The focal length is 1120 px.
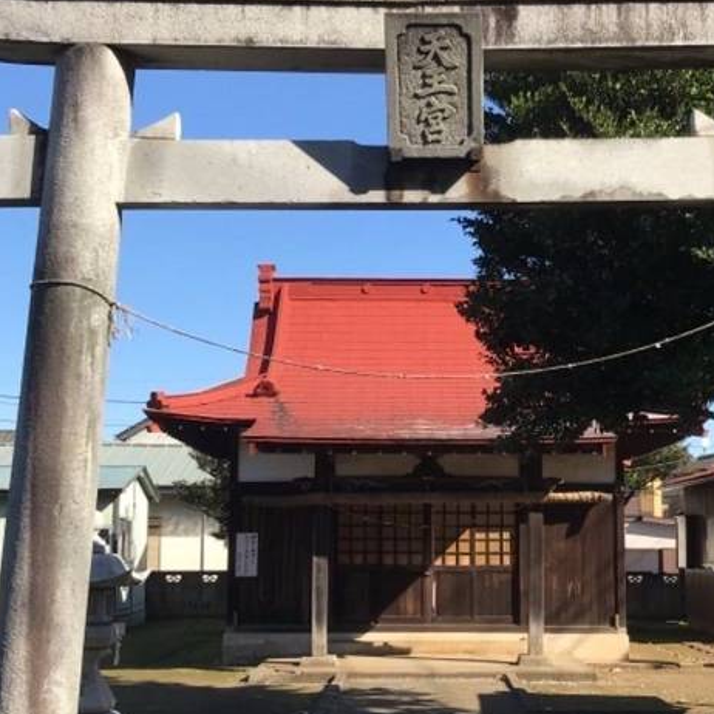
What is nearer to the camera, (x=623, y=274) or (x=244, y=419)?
(x=623, y=274)

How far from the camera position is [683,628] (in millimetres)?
25158

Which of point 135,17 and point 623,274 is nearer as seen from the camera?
point 135,17

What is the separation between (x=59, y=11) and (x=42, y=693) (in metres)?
3.78

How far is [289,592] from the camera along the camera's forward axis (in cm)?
1892

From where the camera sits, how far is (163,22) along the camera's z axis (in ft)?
21.7

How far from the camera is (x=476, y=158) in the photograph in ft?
21.2

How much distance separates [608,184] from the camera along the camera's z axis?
644 cm

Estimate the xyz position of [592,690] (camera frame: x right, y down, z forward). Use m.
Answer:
(3.36, 4.75, 15.57)

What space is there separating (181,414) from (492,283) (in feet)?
28.5

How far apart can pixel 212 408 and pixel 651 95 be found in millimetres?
10793

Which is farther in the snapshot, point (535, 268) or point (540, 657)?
point (540, 657)

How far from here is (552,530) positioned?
18.9m

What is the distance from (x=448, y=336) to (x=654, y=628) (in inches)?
355

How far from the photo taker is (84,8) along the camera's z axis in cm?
660

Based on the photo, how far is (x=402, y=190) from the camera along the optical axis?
654 centimetres

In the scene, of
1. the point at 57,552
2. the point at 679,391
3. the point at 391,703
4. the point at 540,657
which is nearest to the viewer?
the point at 57,552

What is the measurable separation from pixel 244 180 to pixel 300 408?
40.6ft

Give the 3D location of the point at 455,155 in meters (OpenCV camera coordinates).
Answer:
(0.56, -1.15, 6.40)

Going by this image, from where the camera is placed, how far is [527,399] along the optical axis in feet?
33.9

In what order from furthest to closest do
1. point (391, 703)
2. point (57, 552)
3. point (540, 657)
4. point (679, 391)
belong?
point (540, 657) > point (391, 703) > point (679, 391) > point (57, 552)

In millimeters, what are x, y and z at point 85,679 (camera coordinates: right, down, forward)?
(-1953, 2329, 8129)

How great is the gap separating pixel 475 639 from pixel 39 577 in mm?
13579
